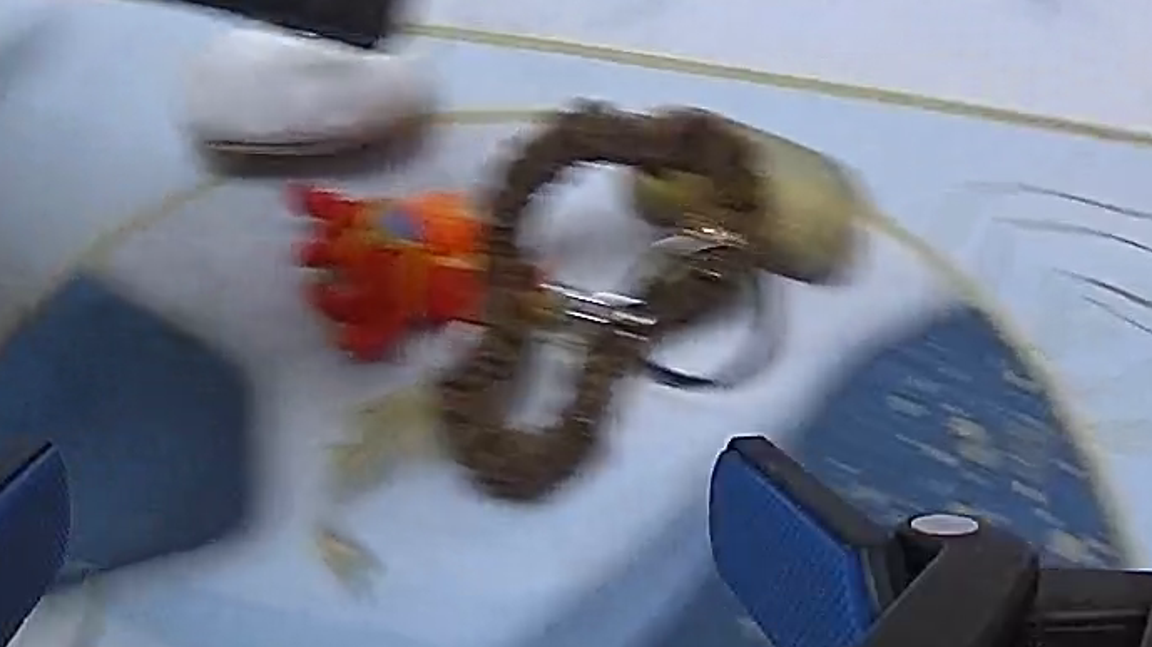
**Sweeping the gripper from the image's left edge toward its right edge, which object does it meet first, the white badge or the clasp?**
The white badge.

**Which word wrongly describes where the clasp is relative to the white badge, right or left?**
Left.

**If the robot collected items in top-down order as shown in the photo, which of the white badge or the orange toy would be collected later?**
The orange toy.

